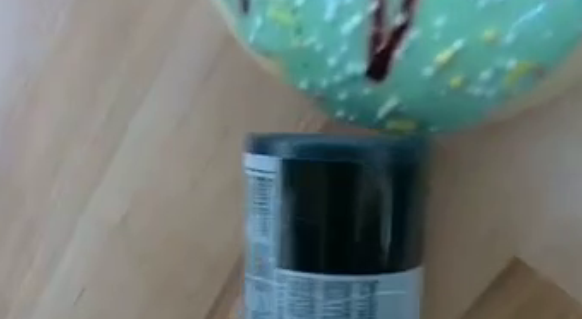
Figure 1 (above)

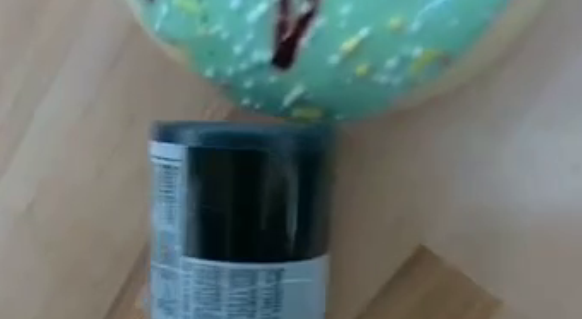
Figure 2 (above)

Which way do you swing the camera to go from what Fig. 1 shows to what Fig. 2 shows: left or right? Right.
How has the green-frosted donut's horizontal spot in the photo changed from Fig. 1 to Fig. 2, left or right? Left.
